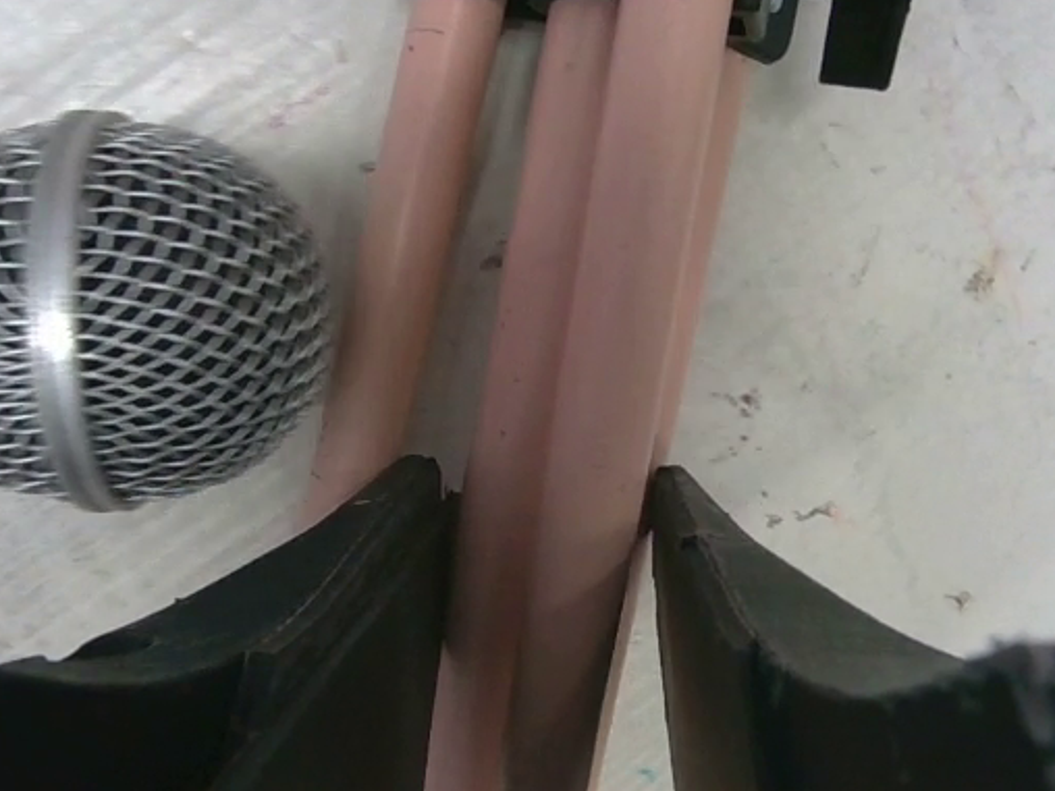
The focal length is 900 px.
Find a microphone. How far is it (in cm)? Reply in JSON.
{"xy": [19, 314], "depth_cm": 9.3}
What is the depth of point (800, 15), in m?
0.159
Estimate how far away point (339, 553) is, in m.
0.100
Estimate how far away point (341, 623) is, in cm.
8.5
